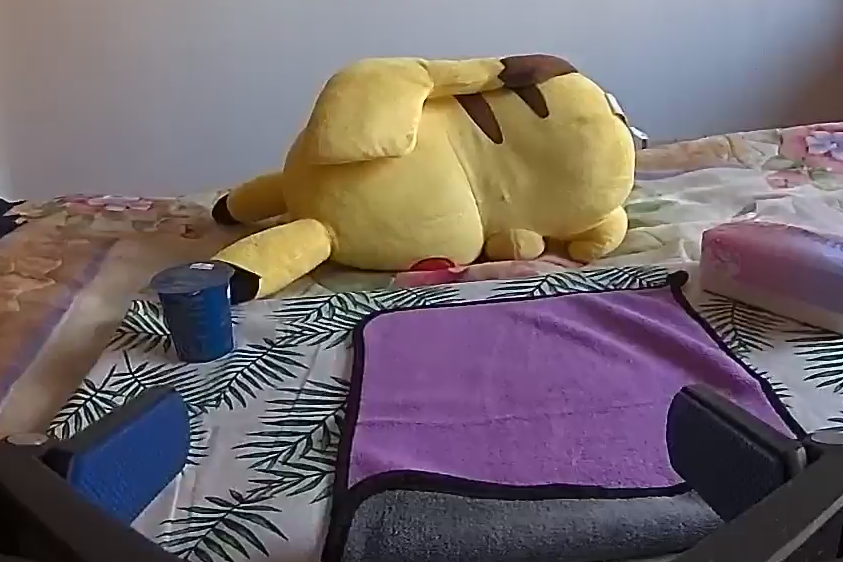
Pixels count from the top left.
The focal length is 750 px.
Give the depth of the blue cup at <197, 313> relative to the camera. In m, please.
Approximately 0.546 meters
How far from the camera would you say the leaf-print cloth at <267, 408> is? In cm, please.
Approximately 49.4 centimeters
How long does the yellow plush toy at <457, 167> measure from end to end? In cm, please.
Approximately 37.1 centimeters
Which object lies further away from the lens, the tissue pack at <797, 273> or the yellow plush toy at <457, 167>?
The yellow plush toy
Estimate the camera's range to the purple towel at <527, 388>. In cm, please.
Approximately 49.1 centimeters
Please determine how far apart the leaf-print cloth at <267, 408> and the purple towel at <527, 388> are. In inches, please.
Approximately 7.0 inches
